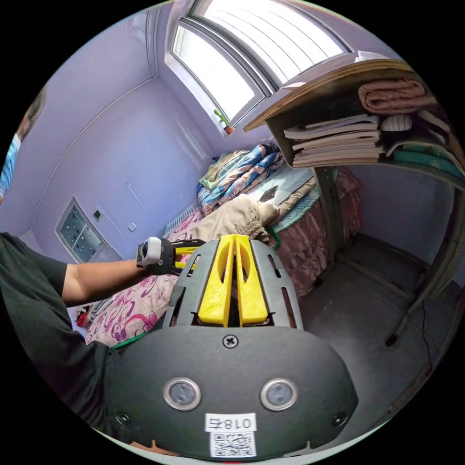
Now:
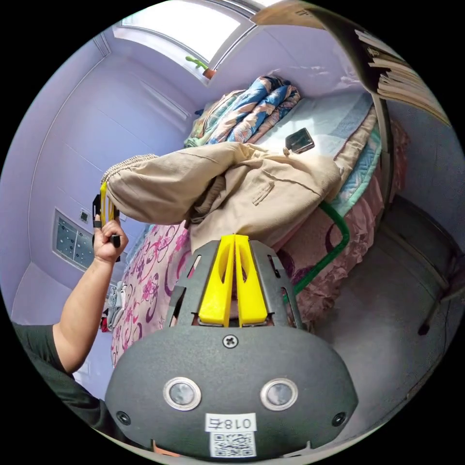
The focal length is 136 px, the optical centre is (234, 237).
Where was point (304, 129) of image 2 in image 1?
[277, 186]
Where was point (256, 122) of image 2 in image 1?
[249, 179]
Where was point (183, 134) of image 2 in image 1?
[199, 172]
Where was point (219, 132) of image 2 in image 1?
[225, 182]
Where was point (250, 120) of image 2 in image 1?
[245, 177]
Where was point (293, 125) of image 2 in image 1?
[273, 182]
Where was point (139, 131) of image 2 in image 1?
[164, 160]
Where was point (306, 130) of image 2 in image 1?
[278, 186]
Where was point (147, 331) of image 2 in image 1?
[140, 302]
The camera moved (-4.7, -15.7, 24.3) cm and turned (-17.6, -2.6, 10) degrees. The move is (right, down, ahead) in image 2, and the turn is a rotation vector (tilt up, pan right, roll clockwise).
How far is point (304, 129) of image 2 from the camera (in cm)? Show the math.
Same point in image 1: (277, 186)
Lens distortion: too large to triangulate
Estimated depth ≈ 34.8 cm
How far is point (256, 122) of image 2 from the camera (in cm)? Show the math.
Same point in image 1: (249, 179)
Lens distortion: too large to triangulate
Estimated depth ≈ 46.5 cm
